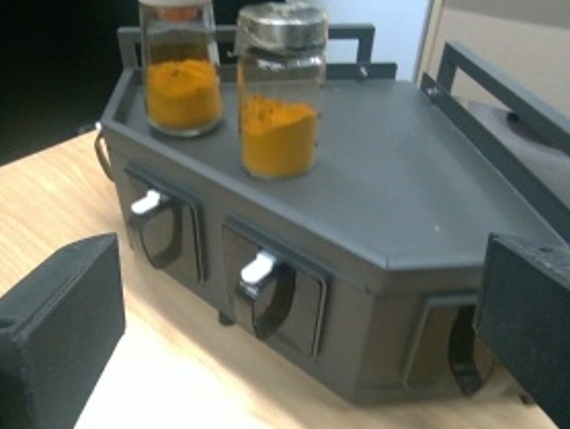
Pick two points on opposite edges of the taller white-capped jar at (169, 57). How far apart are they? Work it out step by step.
Physical size: about 5.5 cm
Endpoints: (144, 60), (216, 54)
Size in the image = sqrt((216 - 144)^2 + (60 - 54)^2) = 72 px
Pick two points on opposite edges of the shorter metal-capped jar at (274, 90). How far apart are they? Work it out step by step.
Physical size: about 5.5 cm
Endpoints: (238, 90), (320, 90)
Size in the image = 320 - 238 = 82 px
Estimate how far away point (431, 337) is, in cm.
26.2
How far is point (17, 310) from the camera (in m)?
0.068
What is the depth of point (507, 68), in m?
1.439
